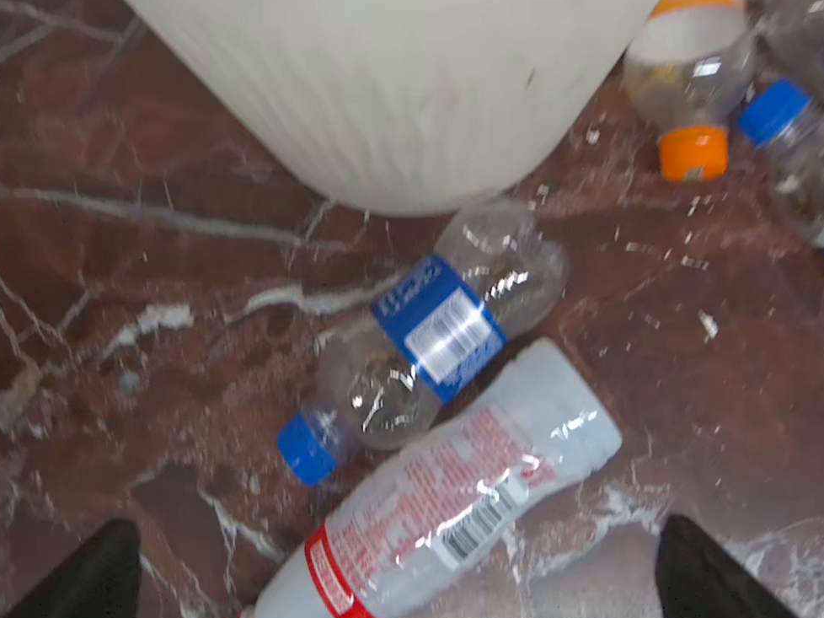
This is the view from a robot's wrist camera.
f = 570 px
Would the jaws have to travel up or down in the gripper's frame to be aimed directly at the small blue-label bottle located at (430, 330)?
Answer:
down
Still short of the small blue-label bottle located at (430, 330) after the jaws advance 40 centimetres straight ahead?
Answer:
no
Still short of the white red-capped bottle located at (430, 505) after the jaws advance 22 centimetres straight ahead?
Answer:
no
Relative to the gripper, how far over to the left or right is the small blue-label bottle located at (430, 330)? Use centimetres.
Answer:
right: 1.6 centimetres
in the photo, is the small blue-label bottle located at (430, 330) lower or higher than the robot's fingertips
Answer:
higher
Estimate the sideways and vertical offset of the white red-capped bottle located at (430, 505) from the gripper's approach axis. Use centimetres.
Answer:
right: 1.5 centimetres / down: 11.7 centimetres
